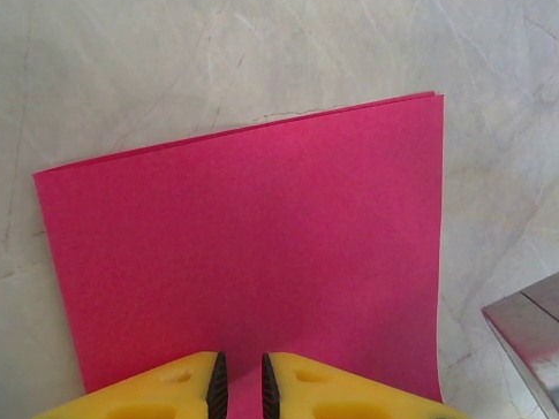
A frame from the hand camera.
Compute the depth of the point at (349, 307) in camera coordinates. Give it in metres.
0.111 metres
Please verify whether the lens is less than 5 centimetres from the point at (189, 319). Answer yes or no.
No
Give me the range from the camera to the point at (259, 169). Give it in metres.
0.088 metres
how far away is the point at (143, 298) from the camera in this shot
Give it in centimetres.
8.0 centimetres
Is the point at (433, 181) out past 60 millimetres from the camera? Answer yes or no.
Yes
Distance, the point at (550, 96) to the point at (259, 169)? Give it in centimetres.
10.8 centimetres
